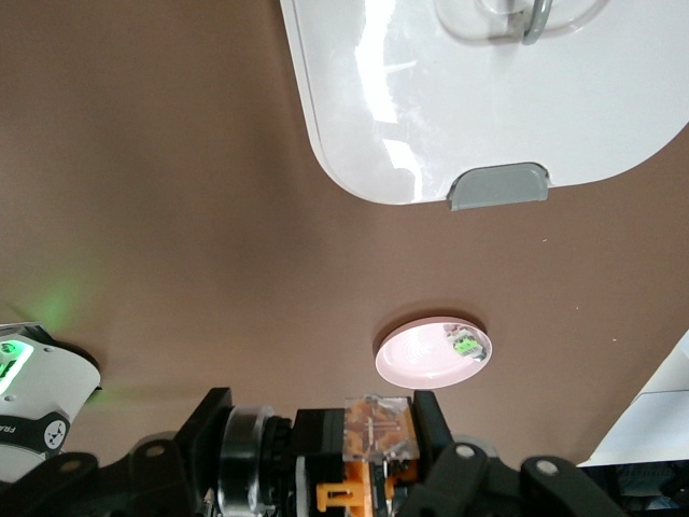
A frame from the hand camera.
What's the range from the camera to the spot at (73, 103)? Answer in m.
The camera sees the spot at (73, 103) at a depth of 0.375 metres.

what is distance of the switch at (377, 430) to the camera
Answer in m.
From where the picture was taken, the switch at (377, 430) is about 0.130 metres away.

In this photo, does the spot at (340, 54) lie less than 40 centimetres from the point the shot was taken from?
Yes.

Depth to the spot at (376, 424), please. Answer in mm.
The distance between the lens and the spot at (376, 424) is 132 millimetres.

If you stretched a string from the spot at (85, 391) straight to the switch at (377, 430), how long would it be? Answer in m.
The spot at (85, 391) and the switch at (377, 430) are 0.674 metres apart.

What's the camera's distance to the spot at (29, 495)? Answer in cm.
From the lens, the spot at (29, 495) is about 9.4 centimetres away.

